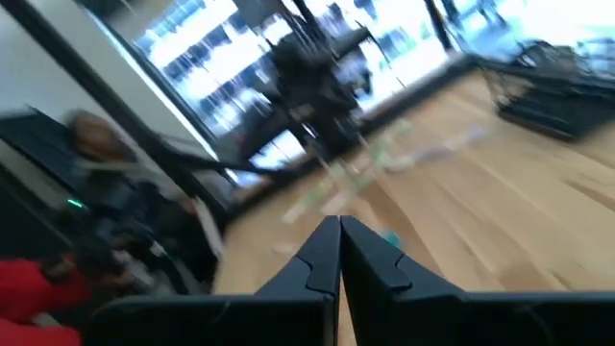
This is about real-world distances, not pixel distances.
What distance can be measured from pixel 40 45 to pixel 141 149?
0.259 meters

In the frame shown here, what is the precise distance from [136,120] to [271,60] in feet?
1.114

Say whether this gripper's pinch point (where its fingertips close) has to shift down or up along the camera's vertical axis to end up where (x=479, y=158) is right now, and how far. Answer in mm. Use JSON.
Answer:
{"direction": "up", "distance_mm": 42}

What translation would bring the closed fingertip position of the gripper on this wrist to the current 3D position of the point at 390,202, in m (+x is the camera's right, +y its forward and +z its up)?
(0.120, 0.417, -0.031)

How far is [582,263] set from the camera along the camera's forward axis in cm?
29.4

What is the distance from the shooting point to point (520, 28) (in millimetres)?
2659

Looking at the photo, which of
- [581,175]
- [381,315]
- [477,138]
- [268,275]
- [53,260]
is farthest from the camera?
[53,260]

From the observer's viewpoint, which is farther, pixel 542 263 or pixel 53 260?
pixel 53 260

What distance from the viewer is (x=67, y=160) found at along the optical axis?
243.7 cm

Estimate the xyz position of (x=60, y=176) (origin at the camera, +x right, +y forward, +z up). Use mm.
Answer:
(-1873, 2274, -25)

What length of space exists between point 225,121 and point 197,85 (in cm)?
52.4

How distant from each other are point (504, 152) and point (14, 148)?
2968 millimetres

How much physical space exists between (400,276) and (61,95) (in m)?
3.935

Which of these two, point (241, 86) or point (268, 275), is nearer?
point (268, 275)

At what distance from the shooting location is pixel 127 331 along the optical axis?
0.035 metres

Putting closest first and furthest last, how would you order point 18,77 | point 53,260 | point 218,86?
1. point 53,260
2. point 18,77
3. point 218,86

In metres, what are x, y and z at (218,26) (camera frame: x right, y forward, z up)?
(-1.038, 3.390, 1.606)

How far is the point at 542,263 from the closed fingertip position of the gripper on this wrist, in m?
0.313

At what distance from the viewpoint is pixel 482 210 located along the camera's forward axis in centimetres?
40.8

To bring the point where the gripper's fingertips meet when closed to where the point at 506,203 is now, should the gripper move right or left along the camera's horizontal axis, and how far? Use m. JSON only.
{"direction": "right", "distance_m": 0.236}

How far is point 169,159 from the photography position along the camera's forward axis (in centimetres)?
72.8

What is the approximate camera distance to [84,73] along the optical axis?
2.051 ft

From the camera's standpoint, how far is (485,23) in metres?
3.149

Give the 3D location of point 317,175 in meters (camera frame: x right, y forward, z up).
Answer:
(0.011, 0.758, -0.006)

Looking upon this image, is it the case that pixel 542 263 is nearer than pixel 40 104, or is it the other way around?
pixel 542 263

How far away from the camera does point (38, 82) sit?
9.451 feet

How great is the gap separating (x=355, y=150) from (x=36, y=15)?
2.252 feet
